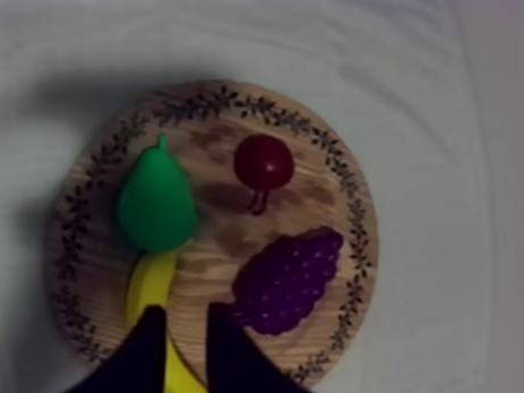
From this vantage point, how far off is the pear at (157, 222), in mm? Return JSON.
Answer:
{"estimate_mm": 325}
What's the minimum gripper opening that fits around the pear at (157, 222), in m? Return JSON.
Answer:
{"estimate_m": 0.060}
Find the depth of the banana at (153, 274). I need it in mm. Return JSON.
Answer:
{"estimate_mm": 339}
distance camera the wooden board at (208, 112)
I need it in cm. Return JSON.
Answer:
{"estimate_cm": 37.2}
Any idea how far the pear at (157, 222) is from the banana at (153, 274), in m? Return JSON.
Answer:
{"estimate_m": 0.043}
